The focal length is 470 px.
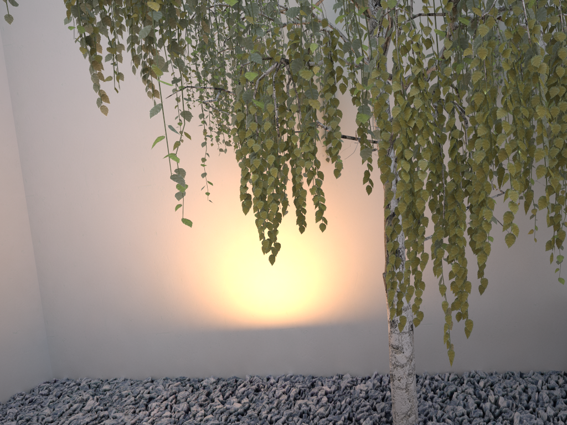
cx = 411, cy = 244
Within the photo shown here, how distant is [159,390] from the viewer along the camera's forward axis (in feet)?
8.63

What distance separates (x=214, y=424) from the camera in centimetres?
214

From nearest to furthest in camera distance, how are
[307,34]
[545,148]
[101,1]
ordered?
[545,148]
[101,1]
[307,34]

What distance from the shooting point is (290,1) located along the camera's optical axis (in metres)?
2.44

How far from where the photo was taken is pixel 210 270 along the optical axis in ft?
8.82

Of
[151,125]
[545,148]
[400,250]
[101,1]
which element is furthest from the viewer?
[151,125]

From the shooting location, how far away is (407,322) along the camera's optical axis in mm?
1952

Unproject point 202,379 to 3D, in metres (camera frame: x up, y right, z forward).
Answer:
(-0.81, -1.25, 2.78)

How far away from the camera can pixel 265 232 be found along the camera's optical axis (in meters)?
2.61

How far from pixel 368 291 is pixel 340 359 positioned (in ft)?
1.42

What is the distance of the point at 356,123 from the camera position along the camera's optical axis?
1120mm

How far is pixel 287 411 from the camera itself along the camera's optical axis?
2213 mm

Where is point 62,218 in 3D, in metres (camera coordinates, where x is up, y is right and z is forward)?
(0.15, -2.12, 2.79)

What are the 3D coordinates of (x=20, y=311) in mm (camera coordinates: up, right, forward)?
(-402, -2326, 2759)

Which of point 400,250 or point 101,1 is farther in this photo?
point 400,250

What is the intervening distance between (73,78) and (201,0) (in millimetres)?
2064

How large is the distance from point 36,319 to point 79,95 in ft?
4.51

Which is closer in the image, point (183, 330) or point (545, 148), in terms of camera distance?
point (545, 148)

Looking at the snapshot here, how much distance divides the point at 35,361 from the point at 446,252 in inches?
102

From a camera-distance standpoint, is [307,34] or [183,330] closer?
[307,34]

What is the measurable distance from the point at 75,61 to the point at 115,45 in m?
1.96

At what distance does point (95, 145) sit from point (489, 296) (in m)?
2.43

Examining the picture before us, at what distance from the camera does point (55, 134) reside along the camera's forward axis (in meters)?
2.73
